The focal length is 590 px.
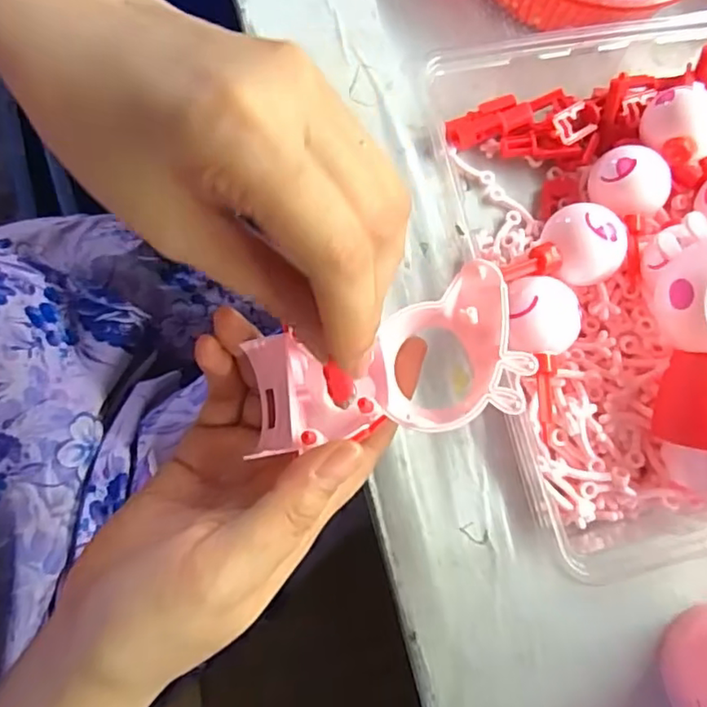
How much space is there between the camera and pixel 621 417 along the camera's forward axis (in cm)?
24.4

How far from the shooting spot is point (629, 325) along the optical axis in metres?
0.254

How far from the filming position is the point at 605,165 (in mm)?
252

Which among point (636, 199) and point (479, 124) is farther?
point (479, 124)

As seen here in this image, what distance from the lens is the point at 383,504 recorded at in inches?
10.12

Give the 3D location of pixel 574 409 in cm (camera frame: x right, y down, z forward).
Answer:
(9.1, 2.1, 24.1)

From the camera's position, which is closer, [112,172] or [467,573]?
[112,172]

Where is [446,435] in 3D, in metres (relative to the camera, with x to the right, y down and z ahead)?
(0.041, 0.034, 0.262)

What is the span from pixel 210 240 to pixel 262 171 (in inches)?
1.49

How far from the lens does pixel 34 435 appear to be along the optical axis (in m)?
0.346

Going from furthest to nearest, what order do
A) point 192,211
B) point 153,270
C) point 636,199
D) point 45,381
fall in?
1. point 153,270
2. point 45,381
3. point 636,199
4. point 192,211

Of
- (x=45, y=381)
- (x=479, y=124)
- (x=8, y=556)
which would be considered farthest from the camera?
(x=45, y=381)

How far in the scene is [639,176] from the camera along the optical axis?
9.54 inches

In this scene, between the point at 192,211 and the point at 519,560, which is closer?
the point at 192,211

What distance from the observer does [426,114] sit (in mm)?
288

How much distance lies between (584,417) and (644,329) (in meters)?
0.050

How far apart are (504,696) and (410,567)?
0.195ft

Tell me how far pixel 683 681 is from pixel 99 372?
351 mm

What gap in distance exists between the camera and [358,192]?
0.151 meters

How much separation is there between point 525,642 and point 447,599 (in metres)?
0.036

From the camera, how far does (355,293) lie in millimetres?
153

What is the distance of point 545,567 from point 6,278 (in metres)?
0.362

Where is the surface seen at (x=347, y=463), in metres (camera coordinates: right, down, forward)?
(-0.001, 0.034, 0.201)
